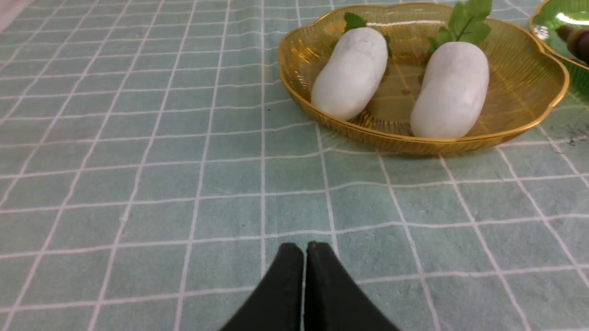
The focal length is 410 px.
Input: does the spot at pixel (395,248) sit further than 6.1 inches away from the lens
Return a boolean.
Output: True
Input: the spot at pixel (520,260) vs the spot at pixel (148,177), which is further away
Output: The spot at pixel (148,177).
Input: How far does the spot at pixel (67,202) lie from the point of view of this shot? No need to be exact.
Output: Approximately 12 inches.
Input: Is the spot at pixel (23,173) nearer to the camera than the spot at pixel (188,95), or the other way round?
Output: The spot at pixel (23,173).
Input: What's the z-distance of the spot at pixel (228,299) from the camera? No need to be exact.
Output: Approximately 9 inches.
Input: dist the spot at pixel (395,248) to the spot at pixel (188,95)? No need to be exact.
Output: Approximately 10 inches.
